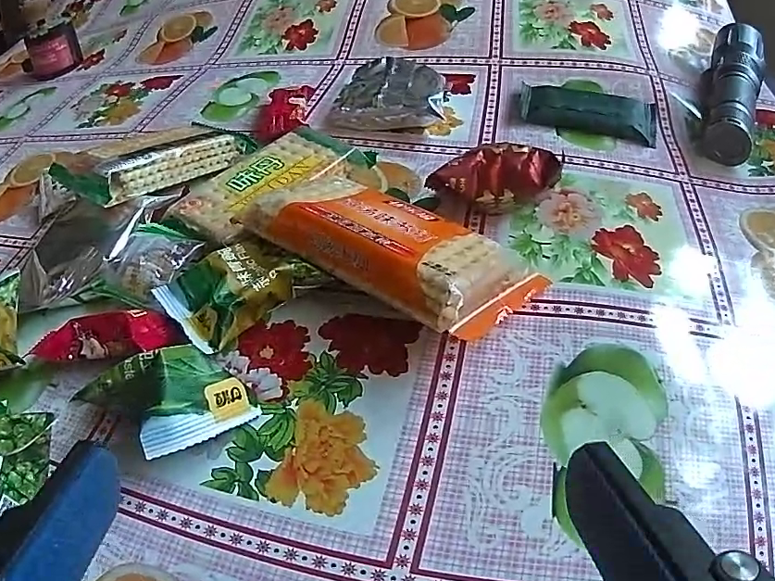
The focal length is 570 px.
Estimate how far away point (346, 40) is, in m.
0.450
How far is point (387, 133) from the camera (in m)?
0.348
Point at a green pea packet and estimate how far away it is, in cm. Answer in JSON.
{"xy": [185, 399], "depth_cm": 18.2}
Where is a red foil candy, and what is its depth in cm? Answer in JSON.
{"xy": [498, 177], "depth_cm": 25.2}
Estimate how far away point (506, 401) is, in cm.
20.0
